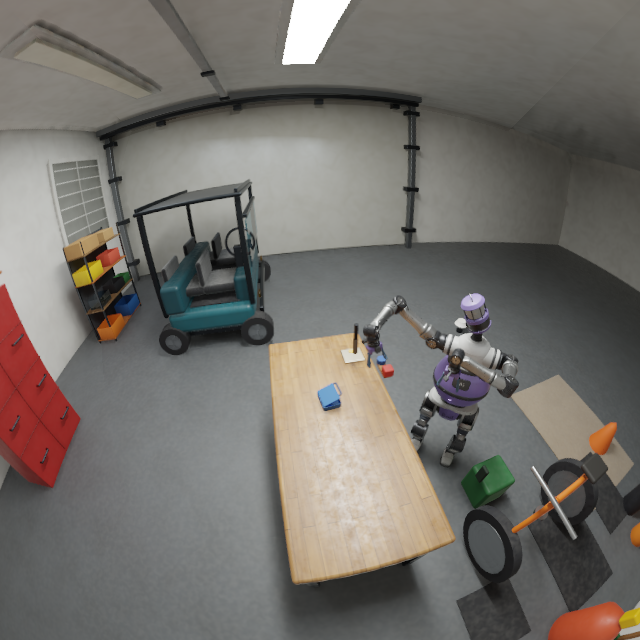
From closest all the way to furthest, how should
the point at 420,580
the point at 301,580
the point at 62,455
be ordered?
the point at 301,580
the point at 420,580
the point at 62,455

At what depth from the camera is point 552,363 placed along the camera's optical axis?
9.719 feet

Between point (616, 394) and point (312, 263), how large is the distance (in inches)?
251.10

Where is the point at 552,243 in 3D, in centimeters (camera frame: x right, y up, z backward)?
(964.1, 317.2, -843.0)

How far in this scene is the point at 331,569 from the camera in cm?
87.0

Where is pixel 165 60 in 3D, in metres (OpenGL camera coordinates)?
(-1.943, 3.263, -2.015)

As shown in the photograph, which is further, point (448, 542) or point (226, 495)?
point (226, 495)

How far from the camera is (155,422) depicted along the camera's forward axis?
254.8cm

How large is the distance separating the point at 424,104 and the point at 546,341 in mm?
6313

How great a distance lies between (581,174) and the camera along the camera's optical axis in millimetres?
6298

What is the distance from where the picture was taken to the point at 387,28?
5.994 ft

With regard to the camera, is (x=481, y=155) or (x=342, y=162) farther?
(x=481, y=155)

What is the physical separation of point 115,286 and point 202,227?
2.762 meters

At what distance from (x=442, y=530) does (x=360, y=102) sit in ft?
24.246

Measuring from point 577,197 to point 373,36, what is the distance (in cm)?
1074.8

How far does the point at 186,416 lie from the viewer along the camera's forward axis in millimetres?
2651

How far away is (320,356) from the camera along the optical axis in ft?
7.050

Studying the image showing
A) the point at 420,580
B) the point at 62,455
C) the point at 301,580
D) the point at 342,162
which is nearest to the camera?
the point at 301,580

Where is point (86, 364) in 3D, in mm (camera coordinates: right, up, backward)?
(-3759, -716, -3346)

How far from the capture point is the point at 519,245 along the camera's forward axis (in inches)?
308.43

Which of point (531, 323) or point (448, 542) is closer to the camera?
point (448, 542)

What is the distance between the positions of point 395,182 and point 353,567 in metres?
7.325

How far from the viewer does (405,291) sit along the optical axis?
490.5cm
